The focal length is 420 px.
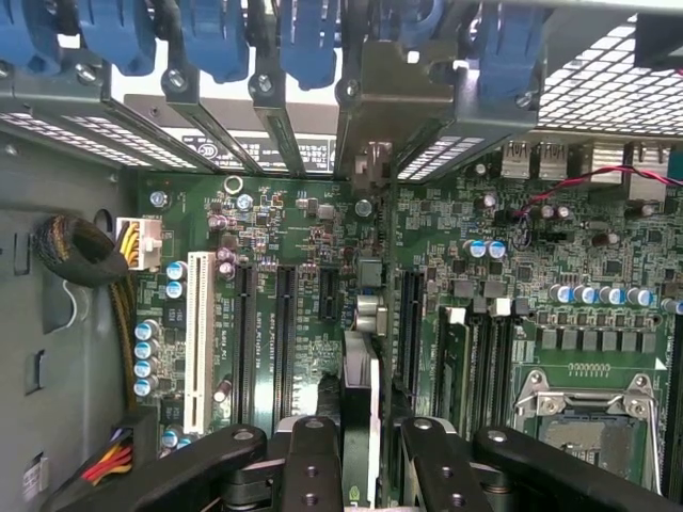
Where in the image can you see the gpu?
(362, 368)

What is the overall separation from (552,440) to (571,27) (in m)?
0.198

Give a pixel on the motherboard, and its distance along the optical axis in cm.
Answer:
(598, 245), 21.1 cm

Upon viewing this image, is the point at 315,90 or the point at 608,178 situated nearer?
the point at 315,90

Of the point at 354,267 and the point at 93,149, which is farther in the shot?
the point at 354,267

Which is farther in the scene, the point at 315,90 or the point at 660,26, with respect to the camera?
the point at 315,90

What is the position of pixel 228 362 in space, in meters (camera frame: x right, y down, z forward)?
(-0.055, 0.050, 0.208)

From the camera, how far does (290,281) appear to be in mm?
207

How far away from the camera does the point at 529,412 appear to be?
0.701 ft

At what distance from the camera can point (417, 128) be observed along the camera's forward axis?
0.117m

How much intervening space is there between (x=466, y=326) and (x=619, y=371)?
96 millimetres

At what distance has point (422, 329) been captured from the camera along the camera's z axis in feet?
0.692

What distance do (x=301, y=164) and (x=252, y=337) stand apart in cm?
8.9

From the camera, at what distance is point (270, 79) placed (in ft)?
0.316

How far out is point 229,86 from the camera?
9.7 cm

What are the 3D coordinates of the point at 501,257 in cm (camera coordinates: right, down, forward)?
(8.1, -0.2, 21.1)

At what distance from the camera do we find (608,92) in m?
0.130

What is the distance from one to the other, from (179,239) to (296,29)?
0.146m

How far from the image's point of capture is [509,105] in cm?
9.9
